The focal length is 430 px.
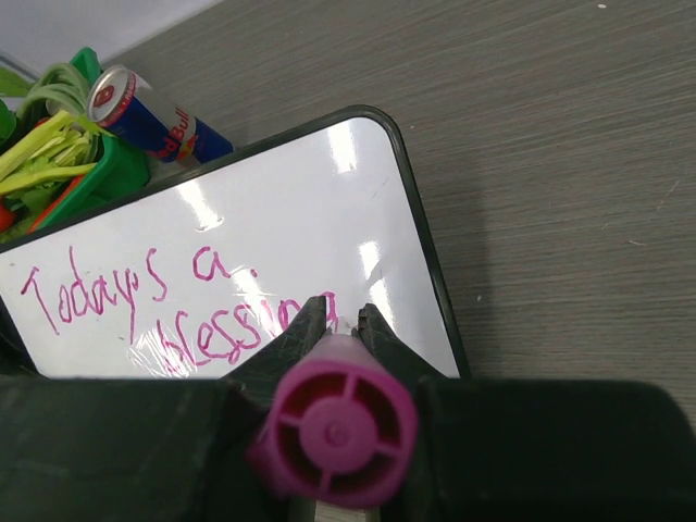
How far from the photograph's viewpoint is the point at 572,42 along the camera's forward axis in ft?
0.983

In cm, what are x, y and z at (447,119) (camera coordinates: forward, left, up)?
(33.2, -7.7, 11.1)

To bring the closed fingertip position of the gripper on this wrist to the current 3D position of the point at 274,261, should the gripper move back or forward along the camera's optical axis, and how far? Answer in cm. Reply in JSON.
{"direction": "forward", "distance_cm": 8.2}

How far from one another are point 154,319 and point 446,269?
19.4cm

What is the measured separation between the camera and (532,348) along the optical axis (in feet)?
0.845

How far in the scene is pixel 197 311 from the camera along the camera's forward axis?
253 mm

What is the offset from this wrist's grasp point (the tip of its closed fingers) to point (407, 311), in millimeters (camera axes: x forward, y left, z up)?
(70, -32, -8)

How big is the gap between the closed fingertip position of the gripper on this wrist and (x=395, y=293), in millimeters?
74

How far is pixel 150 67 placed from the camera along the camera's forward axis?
0.585 m

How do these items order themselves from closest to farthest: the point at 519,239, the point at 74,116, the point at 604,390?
the point at 604,390
the point at 519,239
the point at 74,116

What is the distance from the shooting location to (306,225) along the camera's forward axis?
0.728ft

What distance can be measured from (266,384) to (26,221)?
578mm

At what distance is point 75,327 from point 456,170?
287 millimetres

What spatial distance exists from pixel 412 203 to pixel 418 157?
143 mm

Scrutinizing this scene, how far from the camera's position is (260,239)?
0.756ft

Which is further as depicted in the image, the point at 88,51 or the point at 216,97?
the point at 88,51

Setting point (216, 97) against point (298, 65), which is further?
point (216, 97)

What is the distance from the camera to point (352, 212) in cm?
21.4

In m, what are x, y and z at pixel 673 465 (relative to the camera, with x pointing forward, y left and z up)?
(0.030, -0.023, -0.015)

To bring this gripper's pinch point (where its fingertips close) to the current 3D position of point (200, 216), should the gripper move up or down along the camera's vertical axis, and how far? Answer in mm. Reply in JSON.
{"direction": "up", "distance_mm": 42}

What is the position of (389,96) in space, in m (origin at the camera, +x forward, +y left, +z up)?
(0.366, -0.035, 0.142)

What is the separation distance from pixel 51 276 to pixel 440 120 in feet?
0.980

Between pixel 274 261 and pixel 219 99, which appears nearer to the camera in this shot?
pixel 274 261

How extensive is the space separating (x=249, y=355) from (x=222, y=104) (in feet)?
1.102

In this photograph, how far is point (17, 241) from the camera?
276mm

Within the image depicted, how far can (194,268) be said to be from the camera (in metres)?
0.246

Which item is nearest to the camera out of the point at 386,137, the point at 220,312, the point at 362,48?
the point at 386,137
